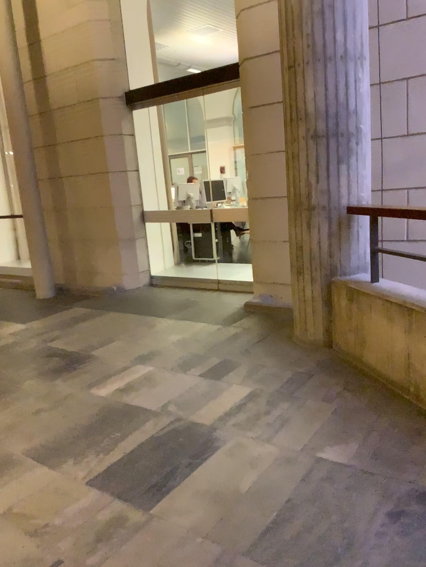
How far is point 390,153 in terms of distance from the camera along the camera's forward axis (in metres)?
3.55

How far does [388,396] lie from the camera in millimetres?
2408

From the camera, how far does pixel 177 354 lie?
331 cm

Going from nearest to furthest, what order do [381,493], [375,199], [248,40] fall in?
[381,493] → [375,199] → [248,40]

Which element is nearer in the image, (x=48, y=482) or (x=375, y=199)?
(x=48, y=482)

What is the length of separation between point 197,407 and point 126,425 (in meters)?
0.38

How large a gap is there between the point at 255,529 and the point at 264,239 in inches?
123

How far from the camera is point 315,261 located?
9.94ft

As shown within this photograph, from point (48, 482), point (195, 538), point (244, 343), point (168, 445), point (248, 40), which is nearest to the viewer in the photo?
point (195, 538)

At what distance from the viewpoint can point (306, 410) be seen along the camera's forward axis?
92.7 inches

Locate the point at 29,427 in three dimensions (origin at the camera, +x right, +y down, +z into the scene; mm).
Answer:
(-947, 778, 2441)

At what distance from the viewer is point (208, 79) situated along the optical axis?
469 centimetres

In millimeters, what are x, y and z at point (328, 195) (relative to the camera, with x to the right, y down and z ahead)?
(720, -511, 2922)

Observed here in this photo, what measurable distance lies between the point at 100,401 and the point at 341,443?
4.45 feet

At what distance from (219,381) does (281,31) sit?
2165mm

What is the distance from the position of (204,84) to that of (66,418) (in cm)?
356

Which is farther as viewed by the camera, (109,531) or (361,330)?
(361,330)

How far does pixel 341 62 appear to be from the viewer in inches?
110

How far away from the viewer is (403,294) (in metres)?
2.40

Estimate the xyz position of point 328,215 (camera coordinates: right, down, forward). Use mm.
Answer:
(727, -391, 2949)

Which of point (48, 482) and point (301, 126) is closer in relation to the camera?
point (48, 482)

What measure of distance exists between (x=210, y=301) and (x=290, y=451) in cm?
277

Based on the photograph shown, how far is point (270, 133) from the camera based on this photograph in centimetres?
407
